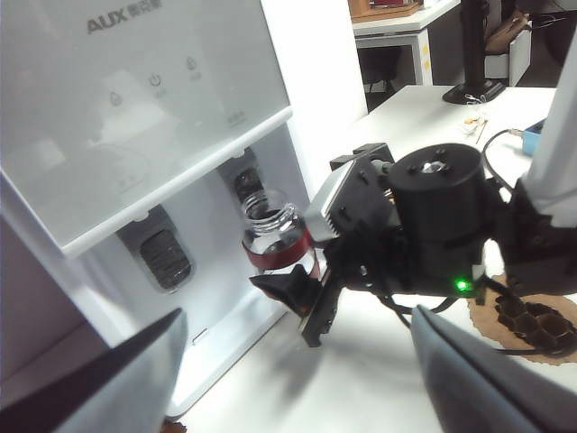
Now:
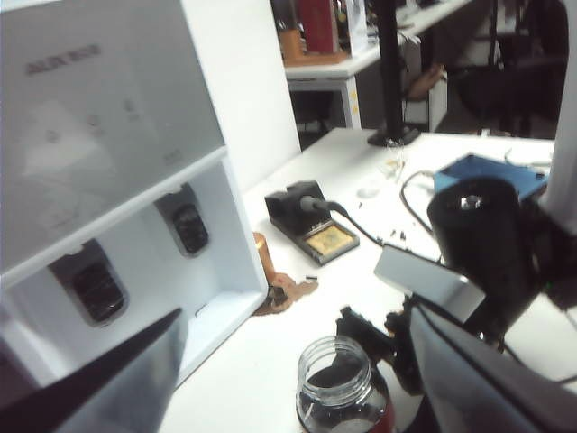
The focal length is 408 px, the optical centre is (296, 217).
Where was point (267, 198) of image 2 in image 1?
[332, 163]
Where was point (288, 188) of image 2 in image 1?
[355, 151]
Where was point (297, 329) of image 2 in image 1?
[364, 302]
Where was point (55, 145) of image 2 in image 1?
[118, 108]
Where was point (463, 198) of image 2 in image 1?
moved
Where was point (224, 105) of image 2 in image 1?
[287, 65]
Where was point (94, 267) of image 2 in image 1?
[161, 234]
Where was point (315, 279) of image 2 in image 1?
hidden
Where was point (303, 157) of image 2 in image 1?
[370, 118]
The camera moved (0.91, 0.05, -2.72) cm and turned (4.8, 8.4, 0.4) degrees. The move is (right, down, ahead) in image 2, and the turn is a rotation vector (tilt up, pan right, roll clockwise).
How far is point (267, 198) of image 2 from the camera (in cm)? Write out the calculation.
Match in image 1: (332, 163)
Lens distortion: small
Corrected for the turn = (332, 163) rotated by (-4.8, -8.4, -0.4) degrees = (272, 198)
Disparity in x = 272 - 267 = 5 px, too small to triangulate
Depth ≈ 64.3 cm
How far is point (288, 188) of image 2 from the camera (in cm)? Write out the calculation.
Match in image 1: (355, 151)
Lens distortion: small
Corrected for the turn = (355, 151) rotated by (-4.8, -8.4, -0.4) degrees = (294, 186)
Disparity in x = 294 - 288 = 6 px, too small to triangulate
Depth ≈ 63.4 cm
